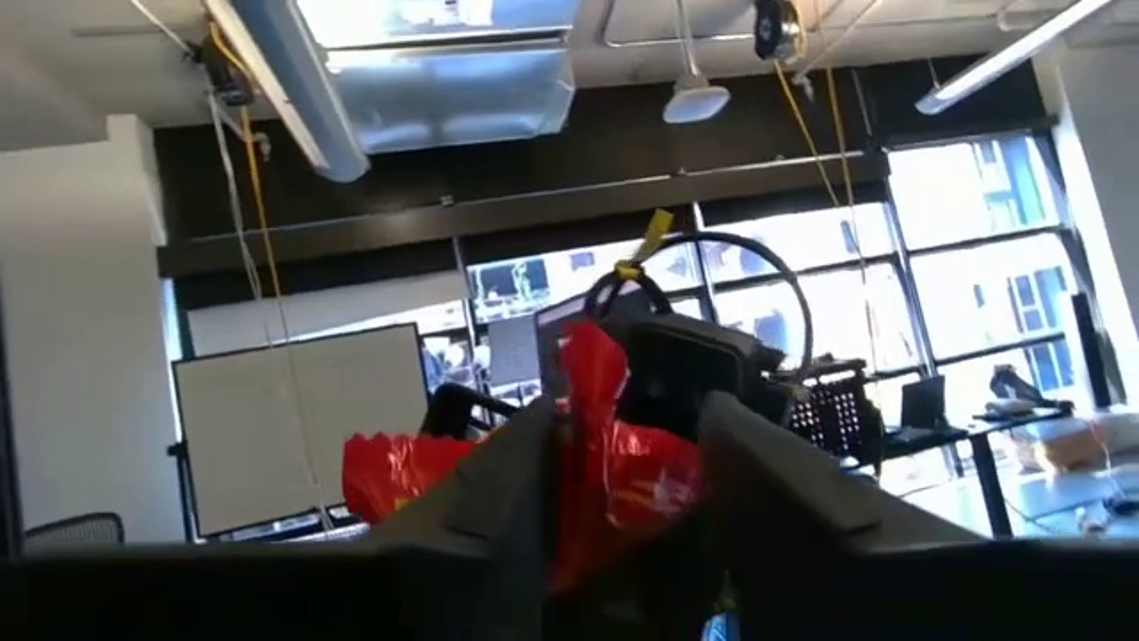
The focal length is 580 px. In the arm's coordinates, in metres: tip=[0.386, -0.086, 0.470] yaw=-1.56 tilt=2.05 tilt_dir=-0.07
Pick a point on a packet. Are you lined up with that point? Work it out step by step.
Packet: at (605, 467)
Where the gripper would land if lowered vertically: (647, 486)
Offset right in the picture ≈ -0.007 m
Offset up in the picture ≈ -0.004 m
Picture right, in the arm's axes = (cos(yaw), sin(yaw)) = (cos(-1.56), sin(-1.56)) = (0.011, -1.000)
Picture up, in the arm's axes = (-sin(yaw), cos(yaw)) = (1.000, 0.011)
Move = offset right · picture right + offset up · picture up = -0.007 · (0.011, -1.000) + (-0.004) · (1.000, 0.011) = (-0.004, 0.007) m
New position = tip + move = (0.386, -0.086) + (-0.004, 0.007) = (0.382, -0.079) m
Length of the move = √((-0.004)² + 0.007²) = 0.008 m
Lined up (within 0.02 m)? 0.008 < 0.02, so yes
